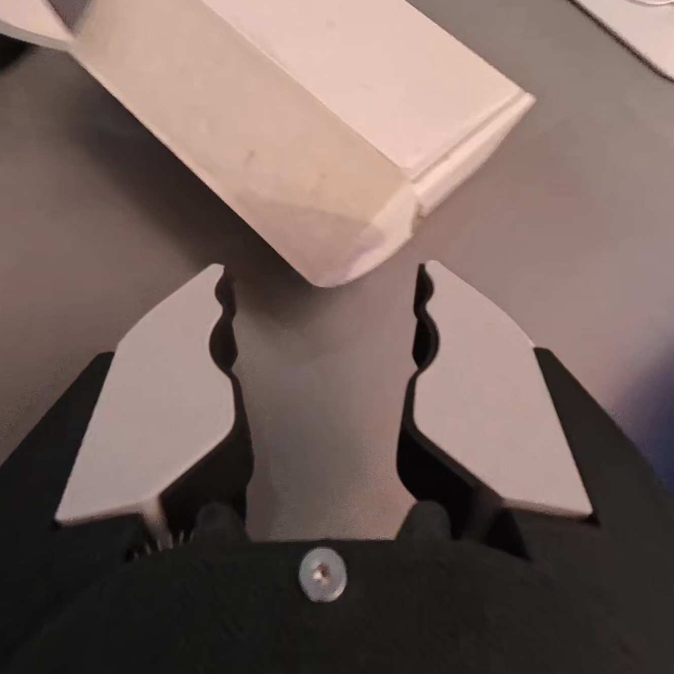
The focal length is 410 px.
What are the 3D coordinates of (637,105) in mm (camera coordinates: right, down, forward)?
(216, -169, 281)

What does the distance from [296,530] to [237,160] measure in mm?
141

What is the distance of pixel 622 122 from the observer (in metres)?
0.272

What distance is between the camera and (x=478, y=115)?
16.2 cm

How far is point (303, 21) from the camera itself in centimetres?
15.3

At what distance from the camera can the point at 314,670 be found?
4.7cm

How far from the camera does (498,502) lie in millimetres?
66

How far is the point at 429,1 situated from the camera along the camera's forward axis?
274 mm

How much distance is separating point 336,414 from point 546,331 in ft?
0.384

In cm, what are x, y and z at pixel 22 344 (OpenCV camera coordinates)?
(-12.6, 0.2, 16.1)

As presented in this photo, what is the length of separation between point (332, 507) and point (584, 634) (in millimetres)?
127

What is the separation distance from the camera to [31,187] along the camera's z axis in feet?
0.589

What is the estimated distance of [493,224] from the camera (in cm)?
22.5

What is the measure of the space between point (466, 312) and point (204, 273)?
0.241 feet

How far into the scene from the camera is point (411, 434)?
75 millimetres

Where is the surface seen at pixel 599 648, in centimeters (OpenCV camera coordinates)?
(2.8, 3.3, 4.9)
